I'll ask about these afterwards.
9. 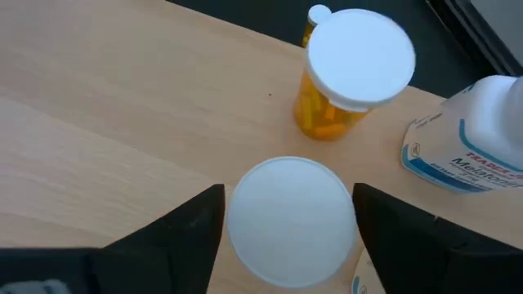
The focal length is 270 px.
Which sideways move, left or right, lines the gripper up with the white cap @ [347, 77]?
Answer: Right
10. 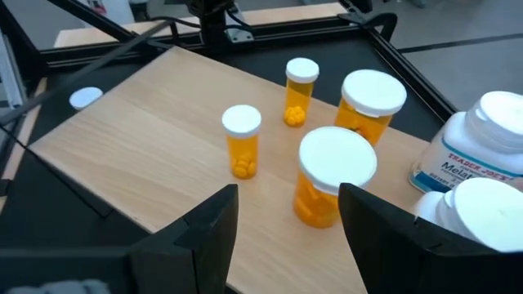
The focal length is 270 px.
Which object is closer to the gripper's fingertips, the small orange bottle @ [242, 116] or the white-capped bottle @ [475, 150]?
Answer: The small orange bottle
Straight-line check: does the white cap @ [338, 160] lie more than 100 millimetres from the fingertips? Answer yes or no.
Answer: No
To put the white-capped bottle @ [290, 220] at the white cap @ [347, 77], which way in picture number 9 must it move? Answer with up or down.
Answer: Up
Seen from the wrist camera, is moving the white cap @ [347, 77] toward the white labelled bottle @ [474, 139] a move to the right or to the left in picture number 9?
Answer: Right
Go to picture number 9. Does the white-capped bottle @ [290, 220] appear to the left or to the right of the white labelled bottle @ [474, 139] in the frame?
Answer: Left
